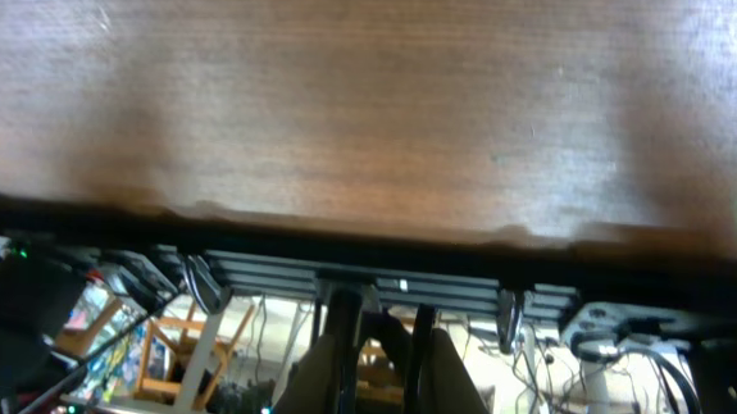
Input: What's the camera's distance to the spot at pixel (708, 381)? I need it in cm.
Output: 26.3
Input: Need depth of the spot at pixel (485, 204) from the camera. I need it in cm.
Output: 23.4
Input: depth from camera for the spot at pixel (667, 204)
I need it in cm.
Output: 21.1
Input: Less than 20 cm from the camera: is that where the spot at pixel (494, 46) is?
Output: Yes.
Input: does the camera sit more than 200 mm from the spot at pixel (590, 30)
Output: No.
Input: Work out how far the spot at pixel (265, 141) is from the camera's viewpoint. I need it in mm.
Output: 220
